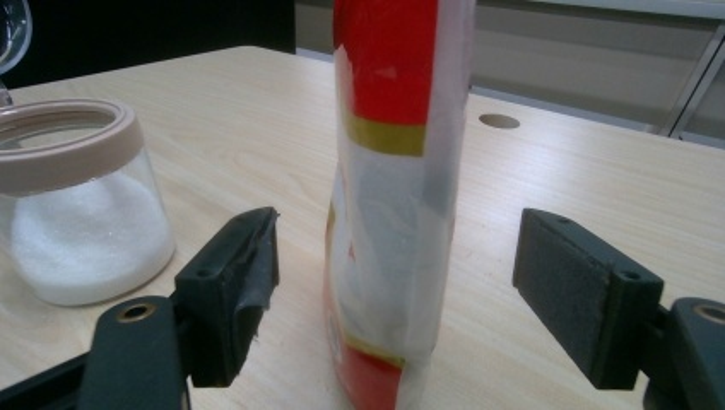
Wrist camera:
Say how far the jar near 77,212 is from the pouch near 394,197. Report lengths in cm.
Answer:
17.1
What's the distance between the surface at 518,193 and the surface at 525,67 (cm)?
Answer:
106.1
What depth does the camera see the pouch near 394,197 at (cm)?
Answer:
8.1
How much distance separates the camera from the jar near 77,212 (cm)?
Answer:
17.6
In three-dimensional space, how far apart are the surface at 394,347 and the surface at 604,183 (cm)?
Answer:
29.9
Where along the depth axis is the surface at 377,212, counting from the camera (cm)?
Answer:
8.6
